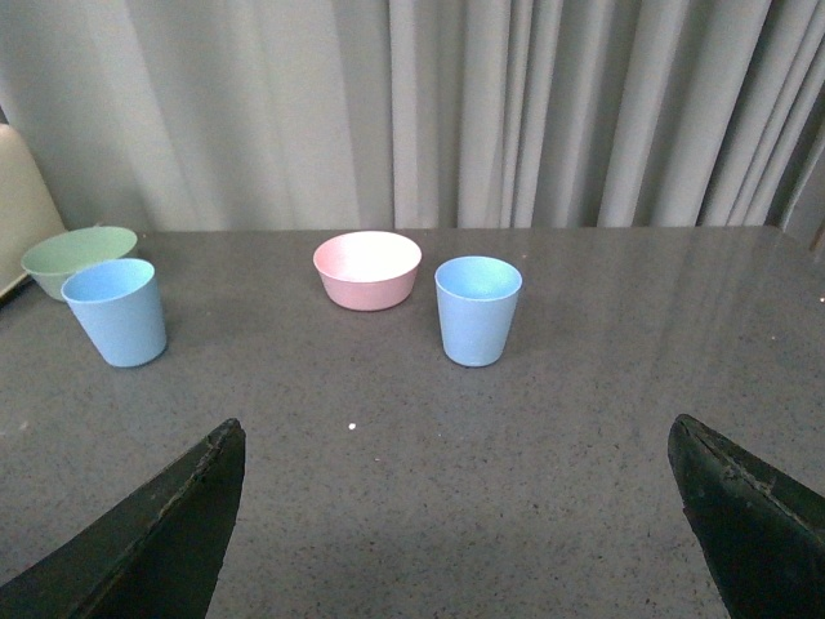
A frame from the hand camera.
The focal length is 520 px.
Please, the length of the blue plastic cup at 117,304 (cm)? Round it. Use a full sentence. The maximum extent of the blue plastic cup at 117,304 is roughly 10 centimeters.
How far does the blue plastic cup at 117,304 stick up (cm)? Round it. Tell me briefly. The blue plastic cup at 117,304 stands 8 centimeters high.
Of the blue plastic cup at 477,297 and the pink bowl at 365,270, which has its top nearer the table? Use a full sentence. Of the blue plastic cup at 477,297 and the pink bowl at 365,270, the pink bowl is less tall.
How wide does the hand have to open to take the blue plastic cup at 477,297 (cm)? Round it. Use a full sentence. Side to side, the width of the blue plastic cup at 477,297 is about 7 centimeters.
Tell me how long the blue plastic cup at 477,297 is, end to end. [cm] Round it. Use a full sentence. From one end to the other, the blue plastic cup at 477,297 is roughly 10 centimeters.
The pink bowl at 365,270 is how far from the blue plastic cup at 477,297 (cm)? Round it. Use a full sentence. The actual distance between the blue plastic cup at 477,297 and the pink bowl at 365,270 is close to 18 centimeters.
